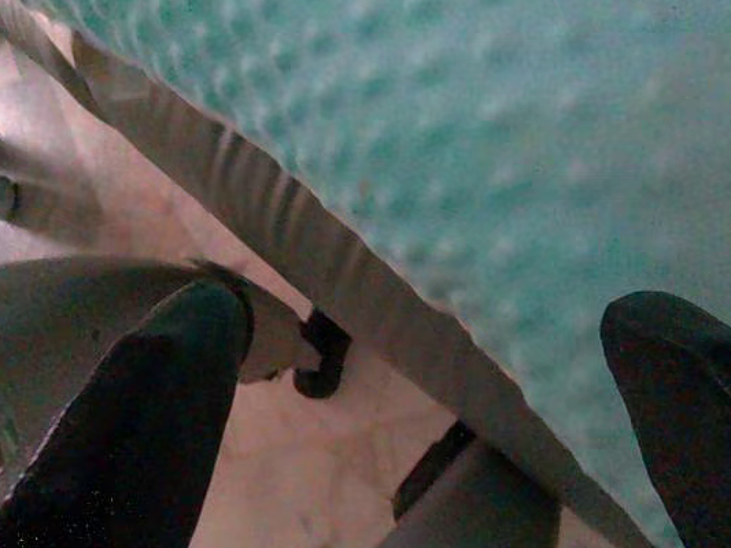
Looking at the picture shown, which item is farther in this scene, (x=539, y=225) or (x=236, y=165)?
(x=236, y=165)

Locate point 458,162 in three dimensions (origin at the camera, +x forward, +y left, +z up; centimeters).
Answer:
(14.0, -2.4, 2.9)

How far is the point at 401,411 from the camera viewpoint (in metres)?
0.790

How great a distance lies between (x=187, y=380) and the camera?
0.075m

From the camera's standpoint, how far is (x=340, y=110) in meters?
0.156

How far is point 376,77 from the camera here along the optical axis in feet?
0.488

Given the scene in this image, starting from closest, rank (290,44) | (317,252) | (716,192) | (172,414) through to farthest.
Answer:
(172,414) < (716,192) < (290,44) < (317,252)

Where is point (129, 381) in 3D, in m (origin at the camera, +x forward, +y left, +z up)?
(0.068, 0.029, -0.013)

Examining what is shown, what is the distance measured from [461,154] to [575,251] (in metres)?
0.037

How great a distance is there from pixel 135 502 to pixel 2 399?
0.807 feet

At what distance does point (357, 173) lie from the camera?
0.517 ft

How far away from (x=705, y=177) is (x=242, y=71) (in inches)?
5.27

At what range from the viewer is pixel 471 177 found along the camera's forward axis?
0.457 feet

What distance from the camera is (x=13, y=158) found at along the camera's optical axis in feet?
3.212

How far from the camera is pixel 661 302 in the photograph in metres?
0.094

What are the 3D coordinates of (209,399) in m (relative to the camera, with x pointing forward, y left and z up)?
(0.084, 0.024, -0.019)

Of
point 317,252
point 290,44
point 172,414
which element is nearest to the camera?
point 172,414

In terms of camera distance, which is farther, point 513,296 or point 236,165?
point 236,165

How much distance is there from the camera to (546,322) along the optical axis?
0.443 ft

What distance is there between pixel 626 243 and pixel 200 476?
0.099 meters

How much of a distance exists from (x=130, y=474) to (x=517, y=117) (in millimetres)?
111
